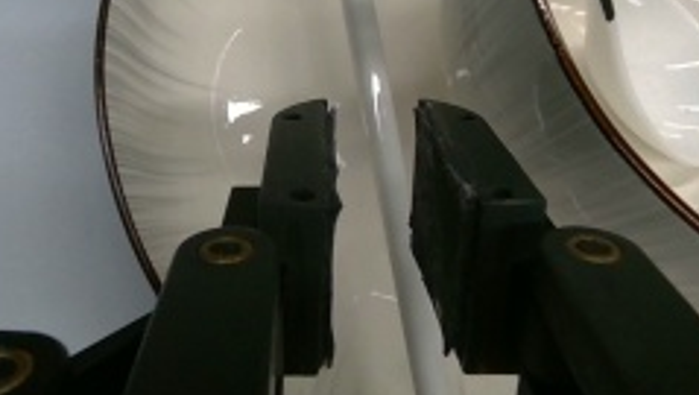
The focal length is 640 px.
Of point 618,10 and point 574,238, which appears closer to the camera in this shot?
point 574,238

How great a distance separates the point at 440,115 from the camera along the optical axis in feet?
0.321

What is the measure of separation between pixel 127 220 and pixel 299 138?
0.037 metres

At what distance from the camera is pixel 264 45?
152 millimetres

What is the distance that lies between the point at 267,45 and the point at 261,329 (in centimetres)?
10.5

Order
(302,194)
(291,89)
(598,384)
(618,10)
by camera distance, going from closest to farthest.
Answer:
(598,384) < (302,194) < (618,10) < (291,89)

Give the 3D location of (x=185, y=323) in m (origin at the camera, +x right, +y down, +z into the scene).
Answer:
(-0.016, 0.012, 0.061)

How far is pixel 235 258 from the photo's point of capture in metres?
0.070

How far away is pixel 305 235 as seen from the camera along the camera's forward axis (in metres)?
0.077

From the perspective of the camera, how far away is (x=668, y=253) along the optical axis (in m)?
0.098

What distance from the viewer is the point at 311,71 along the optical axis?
0.508ft

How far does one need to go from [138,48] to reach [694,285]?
0.360 feet

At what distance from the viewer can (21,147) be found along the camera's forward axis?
13.7 cm

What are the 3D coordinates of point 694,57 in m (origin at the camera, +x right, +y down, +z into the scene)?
(0.084, -0.034, 0.155)

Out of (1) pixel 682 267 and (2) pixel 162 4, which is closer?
(1) pixel 682 267

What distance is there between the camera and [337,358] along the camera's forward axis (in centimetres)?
13.7

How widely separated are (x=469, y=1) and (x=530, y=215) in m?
0.048

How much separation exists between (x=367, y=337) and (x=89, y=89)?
8.5 centimetres

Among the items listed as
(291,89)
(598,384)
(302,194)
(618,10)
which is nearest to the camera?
(598,384)

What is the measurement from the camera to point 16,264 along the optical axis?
0.427ft

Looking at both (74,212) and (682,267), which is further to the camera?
(74,212)

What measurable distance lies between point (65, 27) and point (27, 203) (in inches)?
1.71

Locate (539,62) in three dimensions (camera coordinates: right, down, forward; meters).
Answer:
(0.028, -0.020, 0.094)
